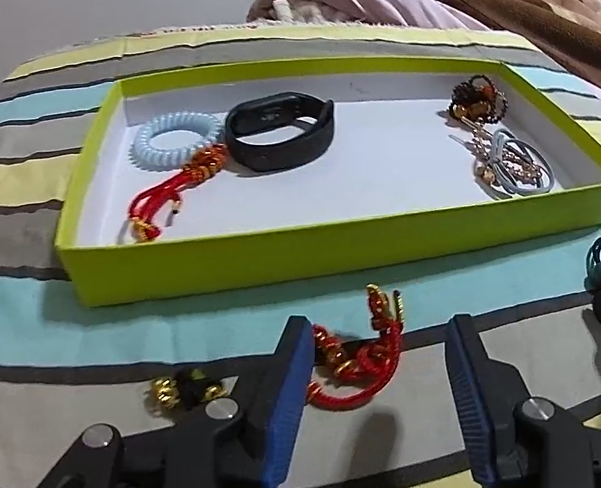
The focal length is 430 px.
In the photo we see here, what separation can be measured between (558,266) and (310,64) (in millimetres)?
196

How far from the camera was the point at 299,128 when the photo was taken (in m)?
0.256

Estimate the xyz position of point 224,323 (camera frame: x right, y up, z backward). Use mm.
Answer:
(-30, -31, -163)

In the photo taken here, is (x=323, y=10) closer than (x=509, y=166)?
No

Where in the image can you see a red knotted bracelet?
(360, 357)

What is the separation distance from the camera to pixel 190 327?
162mm

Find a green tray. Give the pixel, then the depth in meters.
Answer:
(313, 257), 0.166 meters

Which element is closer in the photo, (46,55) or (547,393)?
(547,393)

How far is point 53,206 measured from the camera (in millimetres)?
208

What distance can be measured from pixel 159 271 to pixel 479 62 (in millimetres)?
267

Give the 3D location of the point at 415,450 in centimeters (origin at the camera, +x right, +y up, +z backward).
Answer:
(3.6, -7.0, -12.8)

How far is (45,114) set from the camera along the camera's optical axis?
0.911ft

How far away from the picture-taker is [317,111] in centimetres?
24.9

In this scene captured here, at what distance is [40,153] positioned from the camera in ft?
0.793

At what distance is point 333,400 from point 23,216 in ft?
0.617

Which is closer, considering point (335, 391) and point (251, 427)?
point (251, 427)

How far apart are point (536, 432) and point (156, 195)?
0.621 ft

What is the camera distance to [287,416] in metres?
0.090

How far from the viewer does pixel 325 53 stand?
344 millimetres

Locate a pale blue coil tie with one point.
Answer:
(172, 139)

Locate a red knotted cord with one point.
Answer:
[167,197]

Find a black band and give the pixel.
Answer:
[278, 132]
